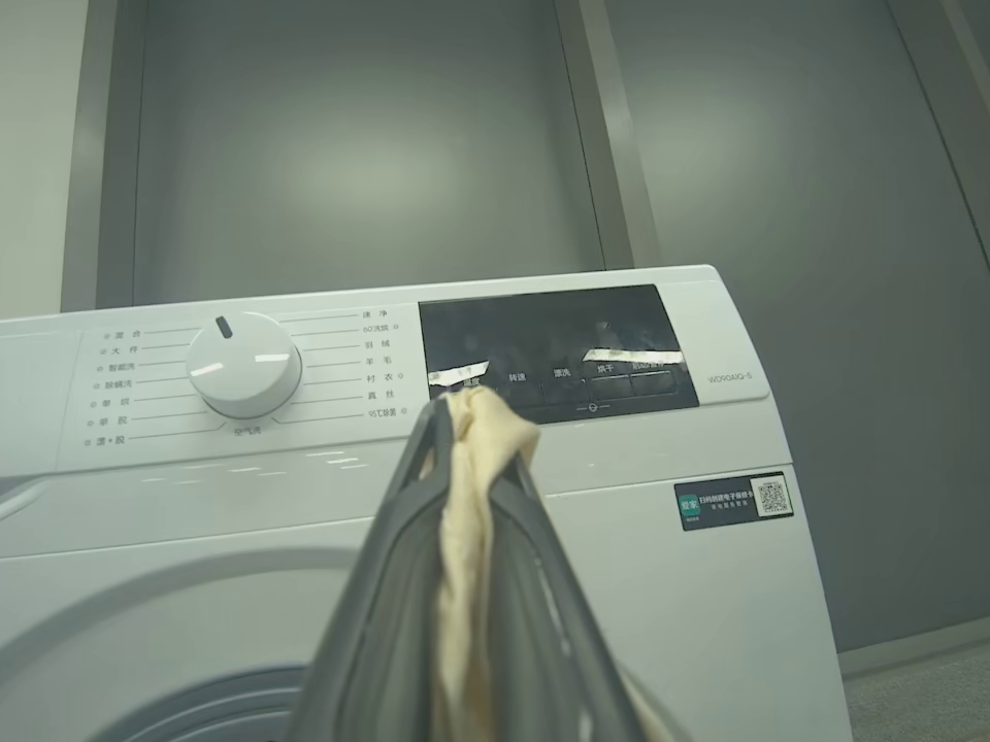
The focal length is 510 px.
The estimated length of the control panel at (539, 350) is 135 mm.
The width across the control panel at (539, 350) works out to 69 mm.
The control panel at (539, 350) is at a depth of 260 mm.
